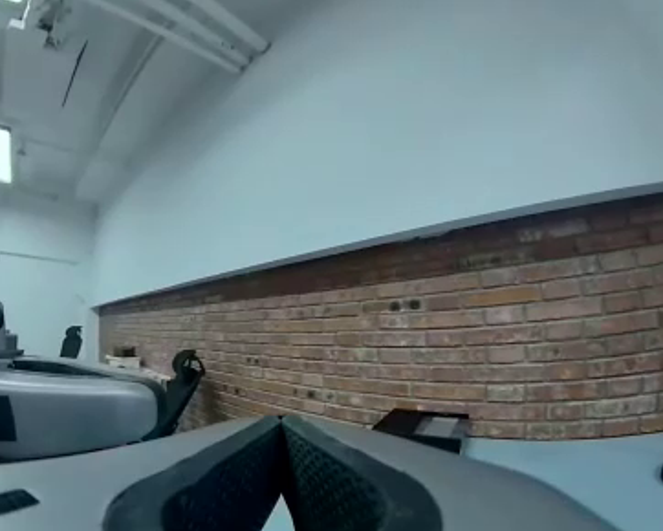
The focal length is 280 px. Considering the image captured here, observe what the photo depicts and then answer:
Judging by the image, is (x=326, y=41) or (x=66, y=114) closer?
(x=326, y=41)

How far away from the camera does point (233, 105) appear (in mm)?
1514

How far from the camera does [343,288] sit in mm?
1104

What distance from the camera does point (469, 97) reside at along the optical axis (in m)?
0.792

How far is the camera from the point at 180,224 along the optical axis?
1.661 m

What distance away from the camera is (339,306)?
109.9cm

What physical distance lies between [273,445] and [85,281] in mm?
4766

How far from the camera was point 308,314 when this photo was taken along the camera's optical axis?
46.23 inches

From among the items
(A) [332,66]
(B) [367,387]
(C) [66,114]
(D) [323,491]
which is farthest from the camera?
(C) [66,114]

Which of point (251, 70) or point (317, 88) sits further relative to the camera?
point (251, 70)

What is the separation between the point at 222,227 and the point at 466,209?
1.142 metres

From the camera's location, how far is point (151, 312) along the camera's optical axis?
6.778ft

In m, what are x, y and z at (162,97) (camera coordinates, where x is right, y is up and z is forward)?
(-1.430, 1.518, 1.956)

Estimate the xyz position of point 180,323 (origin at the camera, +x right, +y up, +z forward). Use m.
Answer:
(-1.073, -0.412, 1.757)

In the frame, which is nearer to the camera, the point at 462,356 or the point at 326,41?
the point at 462,356

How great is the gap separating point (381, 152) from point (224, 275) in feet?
3.220

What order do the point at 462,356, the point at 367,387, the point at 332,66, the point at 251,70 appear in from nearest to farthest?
the point at 462,356, the point at 367,387, the point at 332,66, the point at 251,70

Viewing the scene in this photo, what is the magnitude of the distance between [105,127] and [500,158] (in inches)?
125.62

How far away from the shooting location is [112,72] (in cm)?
161.3

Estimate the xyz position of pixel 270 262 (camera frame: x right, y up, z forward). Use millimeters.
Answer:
(-264, 13, 1173)

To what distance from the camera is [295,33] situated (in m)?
1.305

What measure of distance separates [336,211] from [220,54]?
4.422ft
